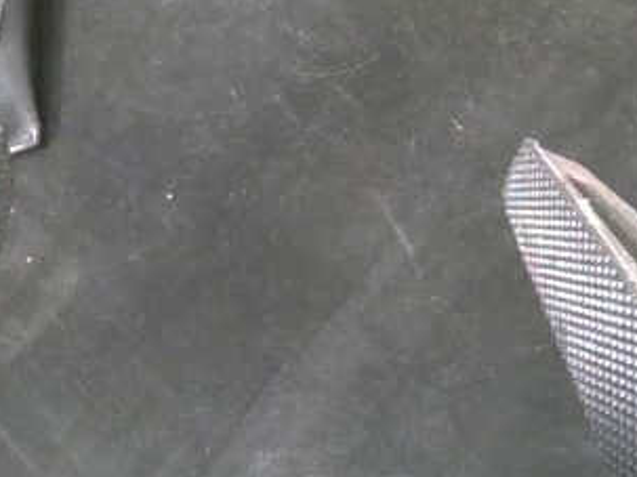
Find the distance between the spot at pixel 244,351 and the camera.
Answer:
24.4 cm
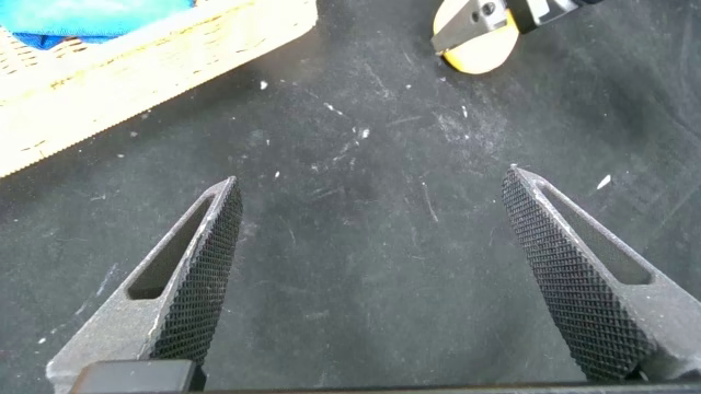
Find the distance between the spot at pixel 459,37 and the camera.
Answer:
26.6 cm
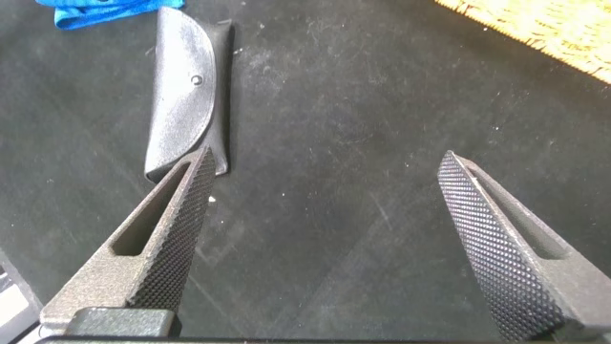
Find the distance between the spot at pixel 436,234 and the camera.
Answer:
23.9 cm
